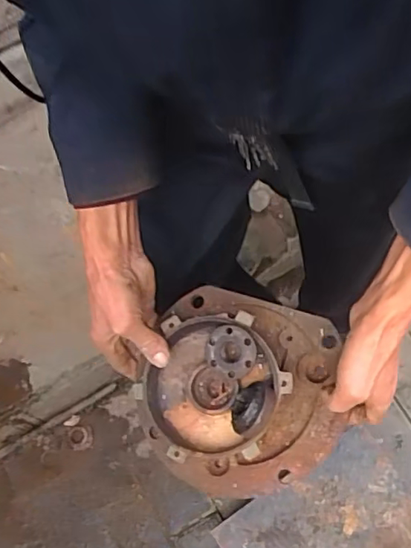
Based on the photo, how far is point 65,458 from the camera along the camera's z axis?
1.310 metres

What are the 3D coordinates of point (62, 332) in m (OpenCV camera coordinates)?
(-0.316, 0.146, 1.277)

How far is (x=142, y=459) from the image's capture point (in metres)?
1.279

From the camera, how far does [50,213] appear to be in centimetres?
141.8

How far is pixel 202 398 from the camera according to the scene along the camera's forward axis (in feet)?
1.912

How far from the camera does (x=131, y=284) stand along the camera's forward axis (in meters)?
0.554

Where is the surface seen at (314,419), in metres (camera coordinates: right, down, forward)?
(0.116, 0.156, 0.554)

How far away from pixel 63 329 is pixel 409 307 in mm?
964

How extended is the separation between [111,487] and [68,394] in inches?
9.60

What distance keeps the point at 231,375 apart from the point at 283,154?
0.261 m

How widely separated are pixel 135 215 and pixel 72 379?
77.4cm

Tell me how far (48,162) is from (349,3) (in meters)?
1.293

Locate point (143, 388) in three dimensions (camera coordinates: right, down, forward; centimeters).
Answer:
(-6.5, 12.6, 58.2)

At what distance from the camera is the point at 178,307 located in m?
0.620

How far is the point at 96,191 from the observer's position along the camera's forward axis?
53.4 cm

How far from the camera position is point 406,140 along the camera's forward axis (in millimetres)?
586

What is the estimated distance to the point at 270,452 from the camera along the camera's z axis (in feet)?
1.849
